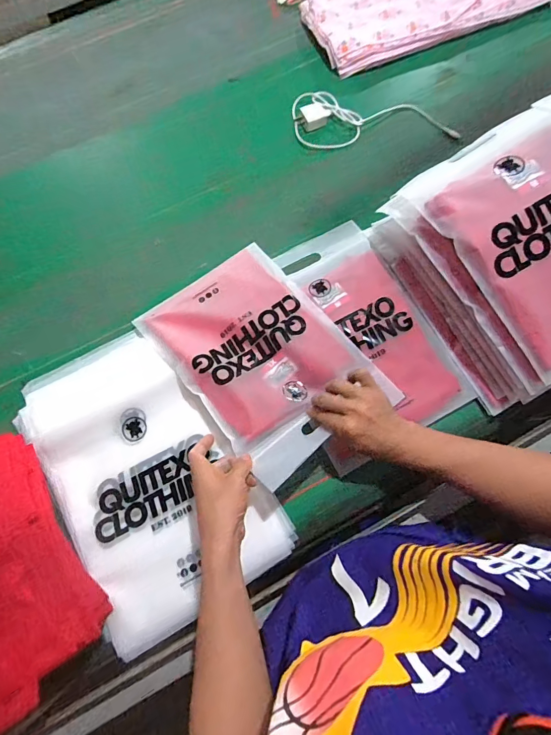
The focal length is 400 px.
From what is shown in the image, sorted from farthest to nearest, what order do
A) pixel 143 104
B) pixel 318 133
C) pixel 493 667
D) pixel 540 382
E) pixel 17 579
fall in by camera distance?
pixel 143 104, pixel 318 133, pixel 540 382, pixel 17 579, pixel 493 667

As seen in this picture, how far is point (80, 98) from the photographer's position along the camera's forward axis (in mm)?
1004

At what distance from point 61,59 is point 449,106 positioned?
928mm

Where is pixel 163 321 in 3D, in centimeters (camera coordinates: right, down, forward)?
(-17.5, -7.2, 61.9)

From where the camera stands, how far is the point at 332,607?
16.74 inches

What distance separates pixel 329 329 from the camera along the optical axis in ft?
1.97

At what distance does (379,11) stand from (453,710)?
110.2cm

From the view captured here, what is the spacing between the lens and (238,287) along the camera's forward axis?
2.106 feet

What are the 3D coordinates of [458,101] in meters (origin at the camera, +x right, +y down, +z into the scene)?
(0.360, -0.523, 0.780)

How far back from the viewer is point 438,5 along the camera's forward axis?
804 mm

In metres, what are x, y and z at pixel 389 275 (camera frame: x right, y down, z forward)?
(0.185, -0.149, 0.645)

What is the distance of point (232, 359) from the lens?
0.59 m

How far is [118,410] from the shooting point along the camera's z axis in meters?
0.60

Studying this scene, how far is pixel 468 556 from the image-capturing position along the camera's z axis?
12.24 inches

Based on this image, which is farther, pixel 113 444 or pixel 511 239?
pixel 113 444

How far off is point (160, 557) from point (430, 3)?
113.7 centimetres

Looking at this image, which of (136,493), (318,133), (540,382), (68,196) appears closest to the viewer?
(540,382)

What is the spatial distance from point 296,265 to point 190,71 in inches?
25.62

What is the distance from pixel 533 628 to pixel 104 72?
1.30m

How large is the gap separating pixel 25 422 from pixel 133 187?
1.836 feet

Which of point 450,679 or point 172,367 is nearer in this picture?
point 450,679

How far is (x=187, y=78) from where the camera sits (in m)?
0.95
